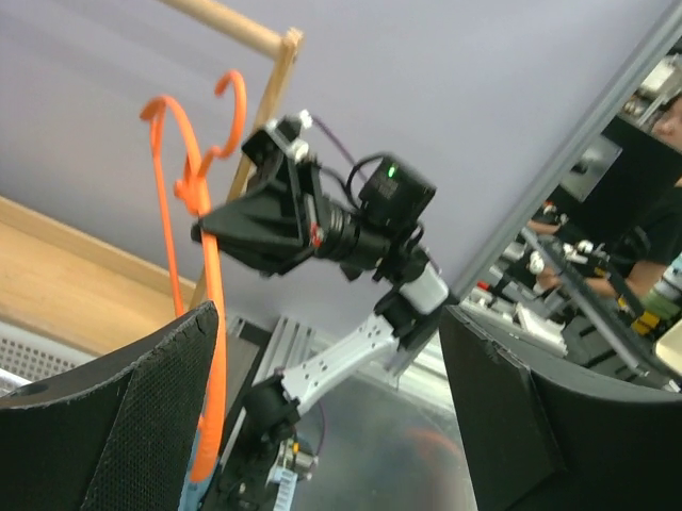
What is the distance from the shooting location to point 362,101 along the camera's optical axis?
2.309 feet

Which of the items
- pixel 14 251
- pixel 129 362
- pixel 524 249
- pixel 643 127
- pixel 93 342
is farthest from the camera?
pixel 524 249

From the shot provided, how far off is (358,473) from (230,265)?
492 millimetres

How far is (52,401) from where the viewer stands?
0.207 feet

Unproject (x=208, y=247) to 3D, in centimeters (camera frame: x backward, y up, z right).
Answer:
(-29.9, 0.7, -9.6)

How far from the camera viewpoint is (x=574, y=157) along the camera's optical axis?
0.675 m

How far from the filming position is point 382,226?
1.364ft

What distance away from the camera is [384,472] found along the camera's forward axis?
0.775 metres

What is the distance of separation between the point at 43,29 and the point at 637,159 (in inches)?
41.63

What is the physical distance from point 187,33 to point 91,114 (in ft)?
0.844

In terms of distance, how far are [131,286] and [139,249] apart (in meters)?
0.125

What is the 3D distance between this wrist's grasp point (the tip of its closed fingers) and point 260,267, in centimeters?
20.9

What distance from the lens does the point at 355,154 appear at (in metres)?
0.752

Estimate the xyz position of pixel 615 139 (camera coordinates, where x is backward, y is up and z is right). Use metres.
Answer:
(-0.752, 0.214, 0.497)

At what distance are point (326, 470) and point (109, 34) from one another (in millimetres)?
839

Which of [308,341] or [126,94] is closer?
[126,94]

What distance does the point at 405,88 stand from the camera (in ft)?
2.240

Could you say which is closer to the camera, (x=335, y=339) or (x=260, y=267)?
(x=260, y=267)

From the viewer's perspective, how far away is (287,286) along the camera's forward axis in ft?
3.067

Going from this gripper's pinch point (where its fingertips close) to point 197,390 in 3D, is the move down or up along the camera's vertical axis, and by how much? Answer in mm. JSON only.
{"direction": "down", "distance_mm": 22}

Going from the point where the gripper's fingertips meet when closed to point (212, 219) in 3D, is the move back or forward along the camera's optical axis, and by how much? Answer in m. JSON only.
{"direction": "forward", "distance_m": 0.151}

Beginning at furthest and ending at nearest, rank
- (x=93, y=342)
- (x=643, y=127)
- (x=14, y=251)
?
(x=14, y=251), (x=643, y=127), (x=93, y=342)

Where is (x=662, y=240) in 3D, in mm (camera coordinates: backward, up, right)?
(-1383, 59, 1071)

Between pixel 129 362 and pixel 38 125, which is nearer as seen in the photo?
pixel 129 362

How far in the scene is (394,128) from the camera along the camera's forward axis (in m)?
0.717

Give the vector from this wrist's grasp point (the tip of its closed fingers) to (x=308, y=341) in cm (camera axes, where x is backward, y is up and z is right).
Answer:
(-80.4, -17.2, -7.3)

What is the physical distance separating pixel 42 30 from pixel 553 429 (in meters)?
0.949
